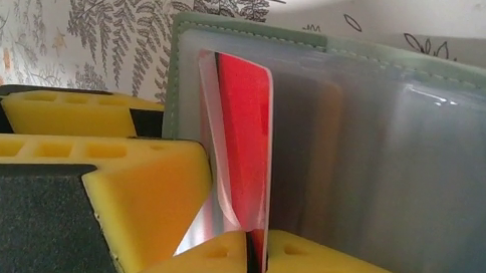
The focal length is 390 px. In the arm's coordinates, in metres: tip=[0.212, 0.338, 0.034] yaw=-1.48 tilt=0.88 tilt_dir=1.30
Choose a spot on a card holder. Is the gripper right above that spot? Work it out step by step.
Card holder: pixel (419, 165)
Where the gripper would land: (296, 229)
Offset right in the image ≈ 0.031 m
Offset up in the image ≈ 0.024 m
Image right, in the arm's axes = (cos(yaw), sin(yaw)) = (cos(-1.48), sin(-1.48)) = (0.091, -0.996)
Image up, in the arm's axes = (-sin(yaw), cos(yaw)) = (0.996, 0.091)
Move = offset right * image right + offset up * image up = 0.031 * (0.091, -0.996) + 0.024 * (0.996, 0.091) = (0.027, -0.029) m
Goal = tip + move = (0.212, 0.338) + (0.027, -0.029) = (0.239, 0.309) m
Distance to move = sqrt(0.027^2 + (-0.029)^2) = 0.040 m
Lined up (within 0.02 m)? 0.040 >= 0.02, so no
